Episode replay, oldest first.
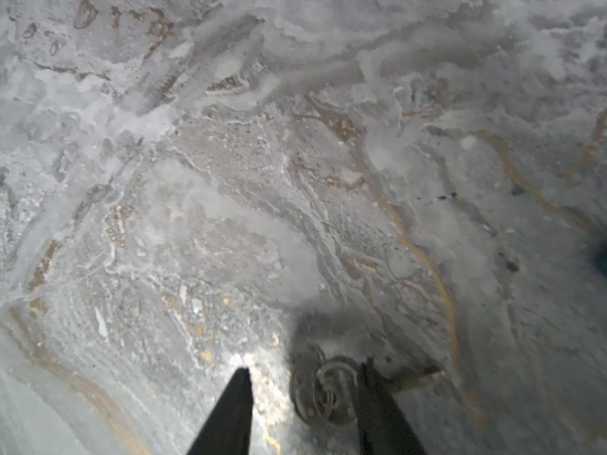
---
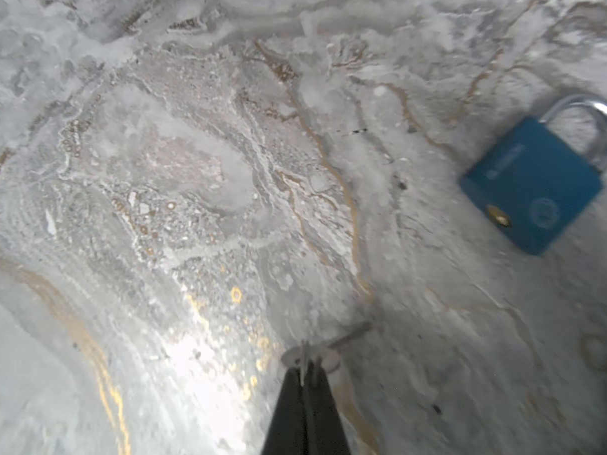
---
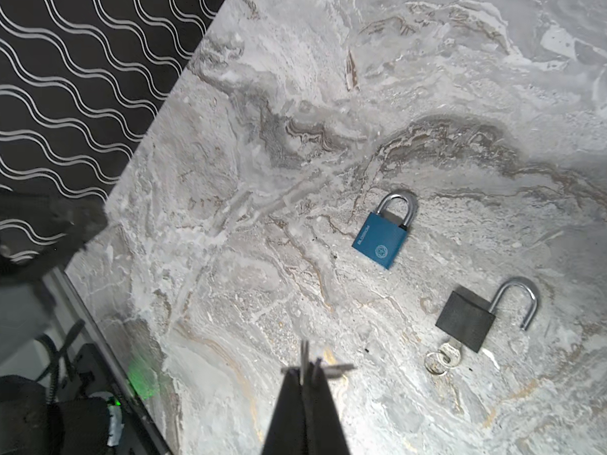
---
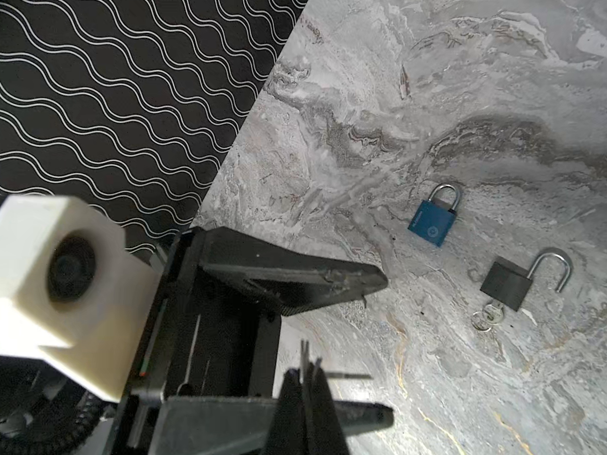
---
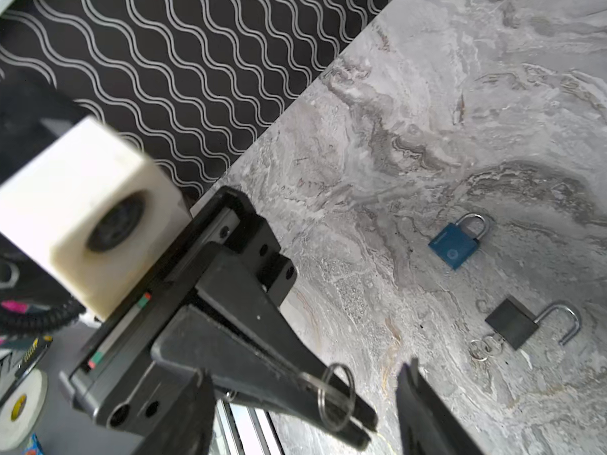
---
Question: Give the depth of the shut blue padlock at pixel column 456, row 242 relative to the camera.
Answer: about 35.2 cm

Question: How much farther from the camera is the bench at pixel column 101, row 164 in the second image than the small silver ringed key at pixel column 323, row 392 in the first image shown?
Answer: 3.1 cm

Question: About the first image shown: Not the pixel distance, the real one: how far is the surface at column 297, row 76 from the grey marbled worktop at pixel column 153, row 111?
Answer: about 6.5 cm

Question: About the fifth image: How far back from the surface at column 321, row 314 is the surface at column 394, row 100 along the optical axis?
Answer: about 8.3 cm

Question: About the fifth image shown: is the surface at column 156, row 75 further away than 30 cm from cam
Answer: yep

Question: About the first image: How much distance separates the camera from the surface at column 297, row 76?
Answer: about 13.0 cm

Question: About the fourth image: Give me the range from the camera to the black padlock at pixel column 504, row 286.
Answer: about 29.2 cm

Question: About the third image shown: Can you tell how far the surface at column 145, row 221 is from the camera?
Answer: about 46.0 cm

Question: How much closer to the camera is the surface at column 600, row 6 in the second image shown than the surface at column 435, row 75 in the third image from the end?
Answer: 17.5 cm

